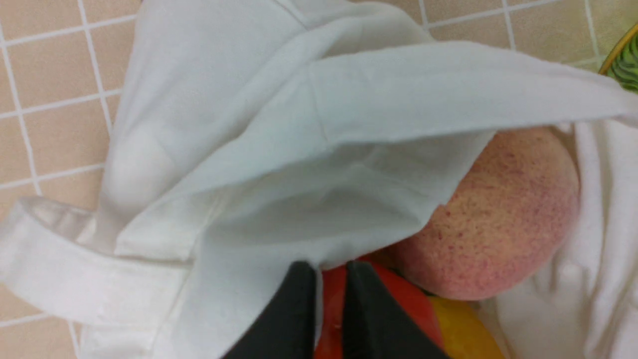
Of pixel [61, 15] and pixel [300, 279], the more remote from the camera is pixel [61, 15].
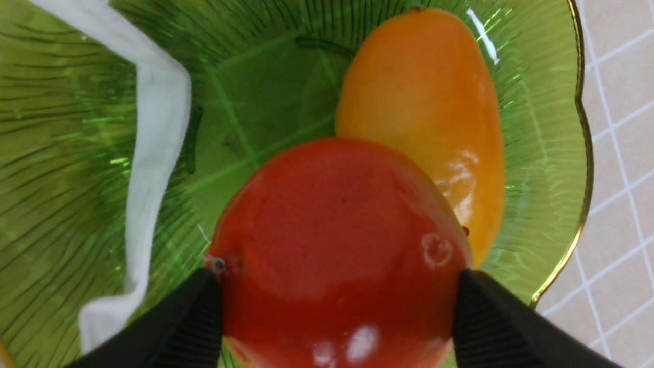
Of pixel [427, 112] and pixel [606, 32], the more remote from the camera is pixel [606, 32].
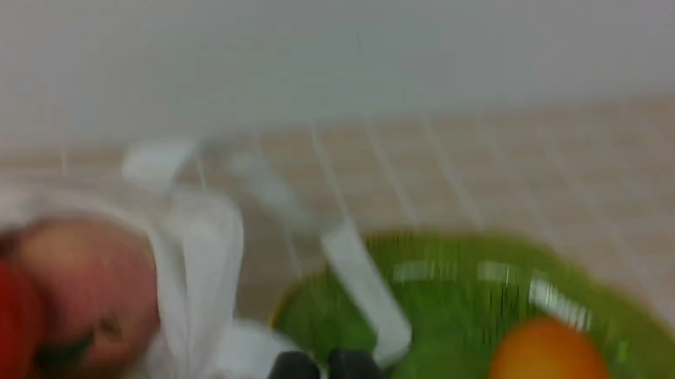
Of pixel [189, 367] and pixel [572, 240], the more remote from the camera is pixel [572, 240].
